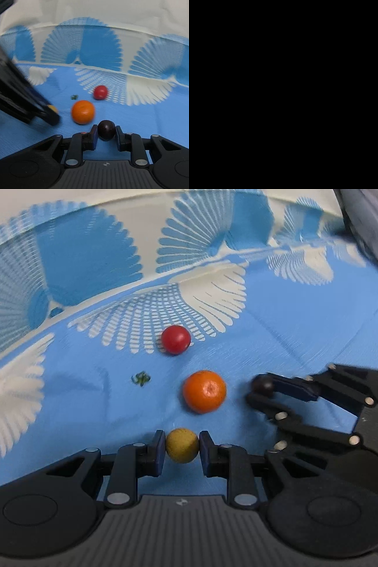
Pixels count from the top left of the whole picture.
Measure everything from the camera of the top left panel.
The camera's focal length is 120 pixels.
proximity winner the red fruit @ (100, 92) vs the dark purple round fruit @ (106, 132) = dark purple round fruit
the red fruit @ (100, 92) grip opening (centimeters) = 2.9
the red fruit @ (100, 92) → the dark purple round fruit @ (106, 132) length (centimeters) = 11.0
